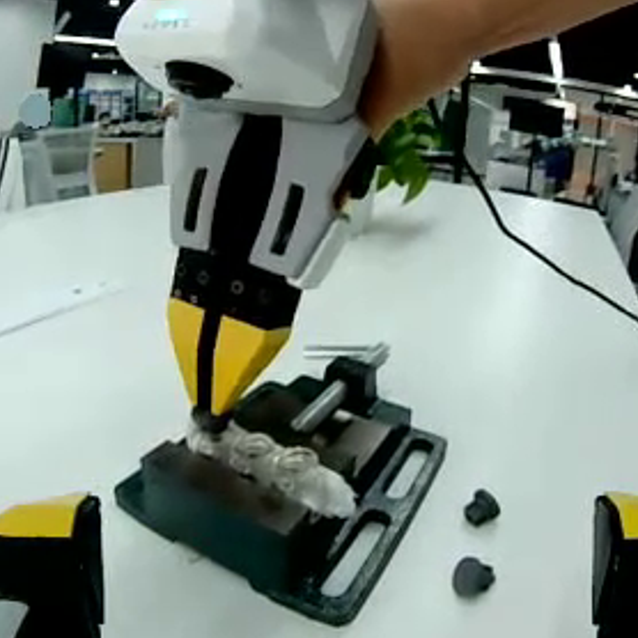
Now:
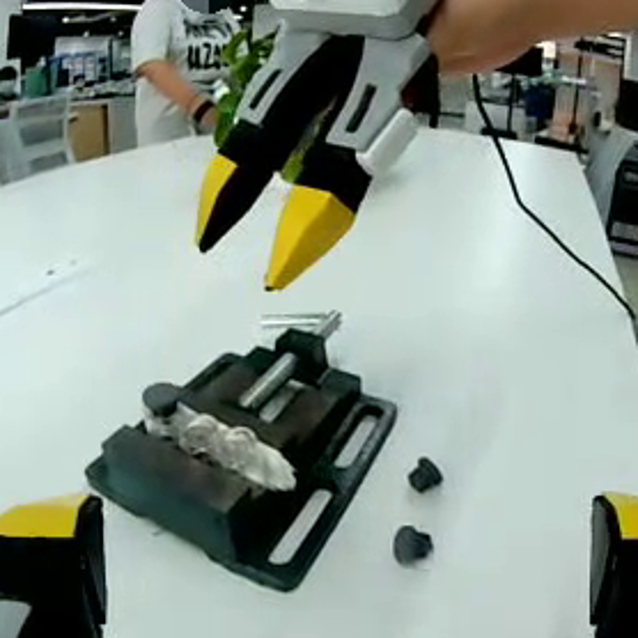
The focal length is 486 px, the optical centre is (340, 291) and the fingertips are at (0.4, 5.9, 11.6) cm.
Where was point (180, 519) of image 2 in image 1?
[223, 545]
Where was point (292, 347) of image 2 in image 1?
[342, 375]
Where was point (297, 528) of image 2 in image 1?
[350, 560]
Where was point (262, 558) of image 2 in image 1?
[314, 590]
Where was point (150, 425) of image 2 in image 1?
[195, 442]
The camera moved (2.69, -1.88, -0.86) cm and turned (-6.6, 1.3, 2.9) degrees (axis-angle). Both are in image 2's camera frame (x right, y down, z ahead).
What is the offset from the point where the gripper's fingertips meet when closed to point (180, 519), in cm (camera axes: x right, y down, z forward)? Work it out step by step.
In image 1: (223, 545)
Lens distortion: too large to triangulate
Depth by eye: about 20.0 cm
Right of the camera: about -7.5 cm
Down from the camera: about 10.7 cm
Offset = (right, down, depth) - fingertips = (-7.5, 10.7, 20.0) - (0.4, 5.9, 11.6) = (-7.9, 4.8, 8.4) cm
Between the fingers? no
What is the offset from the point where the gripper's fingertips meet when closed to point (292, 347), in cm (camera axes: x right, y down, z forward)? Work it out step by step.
In image 1: (342, 375)
Lens distortion: small
Corrected for the turn = (342, 375) rotated by (6.6, -1.3, -2.9) degrees = (334, 318)
Parallax in x = 334 - 292 = 42 px
Pixels from centre = 334 - 340 = -6 px
Depth = (focal length * move right - pixels from centre * move ahead) / parallax = (486 * 2.69 - (-6) * (-0.86)) / 42 = (1307.34 - 5.16) / 42 = 1302.18 / 42 = 31.0 cm
Right of the camera = (x - centre x) * depth / focal length = (292 - 340) * 31.0 / 486 = -3.1 cm
Down from the camera = (y - centre y) * depth / focal length = (347 - 291) * 31.0 / 486 = 3.6 cm
Offset = (right, down, depth) - fingertips = (-3.1, 3.6, 31.0) - (0.4, 5.9, 11.6) = (-3.5, -2.3, 19.4) cm
Between the fingers? no
